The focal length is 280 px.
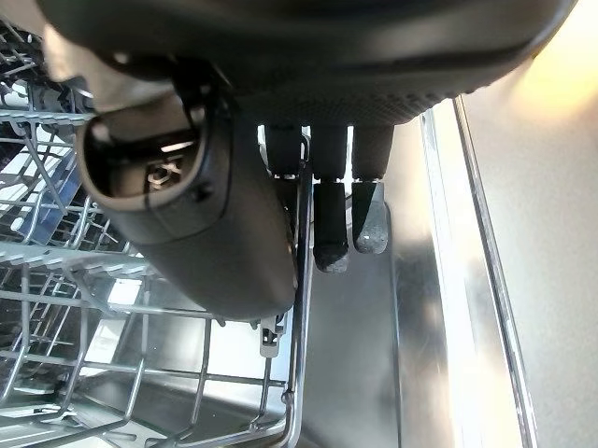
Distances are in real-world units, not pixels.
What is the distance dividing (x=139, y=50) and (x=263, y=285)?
0.06 metres

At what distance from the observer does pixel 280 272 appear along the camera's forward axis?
82 mm

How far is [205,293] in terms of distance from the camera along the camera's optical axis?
2.88 inches

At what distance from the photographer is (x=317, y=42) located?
0.04 metres

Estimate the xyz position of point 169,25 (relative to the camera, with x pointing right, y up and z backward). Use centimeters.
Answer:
(-1.8, 2.9, -3.9)

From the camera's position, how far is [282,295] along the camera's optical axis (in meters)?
0.09

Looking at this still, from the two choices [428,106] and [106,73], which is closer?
[106,73]

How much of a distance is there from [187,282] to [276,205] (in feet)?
0.10

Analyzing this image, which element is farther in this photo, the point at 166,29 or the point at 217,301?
the point at 217,301

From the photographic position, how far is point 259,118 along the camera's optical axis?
6.5 centimetres

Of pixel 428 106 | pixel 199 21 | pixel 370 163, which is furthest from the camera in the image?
pixel 370 163

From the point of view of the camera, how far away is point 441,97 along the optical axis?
6.2 centimetres

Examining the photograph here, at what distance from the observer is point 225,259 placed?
6.5cm

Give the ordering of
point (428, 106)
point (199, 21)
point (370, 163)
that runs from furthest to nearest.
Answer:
point (370, 163), point (428, 106), point (199, 21)

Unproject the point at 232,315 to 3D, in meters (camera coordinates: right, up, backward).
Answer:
(-0.020, -0.025, -0.086)

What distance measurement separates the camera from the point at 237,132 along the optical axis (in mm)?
56

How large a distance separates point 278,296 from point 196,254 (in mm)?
34

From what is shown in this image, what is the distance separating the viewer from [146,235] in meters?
0.05

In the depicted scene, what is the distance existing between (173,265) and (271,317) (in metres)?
0.05

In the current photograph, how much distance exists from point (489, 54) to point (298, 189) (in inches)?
3.00

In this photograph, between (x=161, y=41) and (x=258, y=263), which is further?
(x=258, y=263)

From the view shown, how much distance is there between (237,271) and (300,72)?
4.5 centimetres

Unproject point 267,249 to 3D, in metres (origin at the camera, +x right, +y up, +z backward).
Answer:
(-0.008, -0.004, -0.072)
